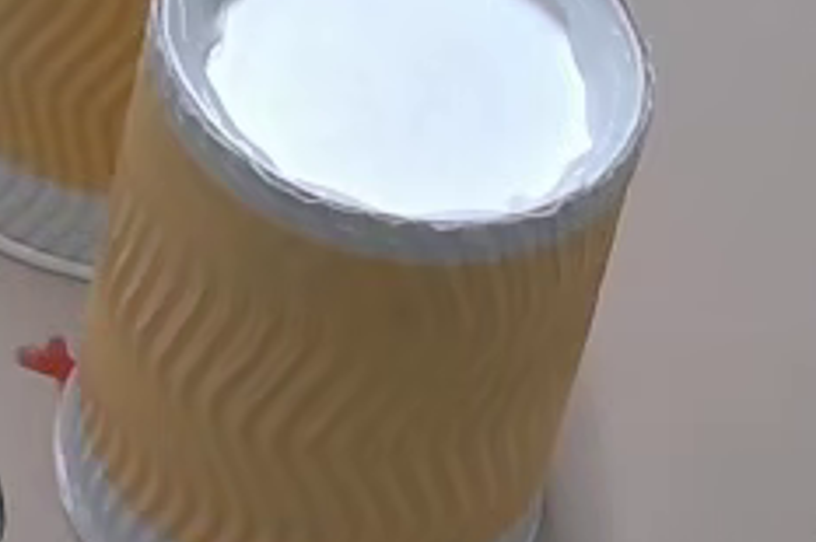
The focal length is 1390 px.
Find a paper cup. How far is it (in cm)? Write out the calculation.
Position in the image: (390, 106)
Edges: (109, 218), (587, 328)
Size in the image = √((587 - 109)² + (328 - 218)²) = 490 px
Actual size ≈ 5.8 cm
Distance = focal length × actual size / size in the image = 1390 × 5.8 / 490 = 16.5 cm
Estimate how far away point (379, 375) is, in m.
0.15
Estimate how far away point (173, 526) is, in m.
0.18
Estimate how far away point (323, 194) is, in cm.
14.0
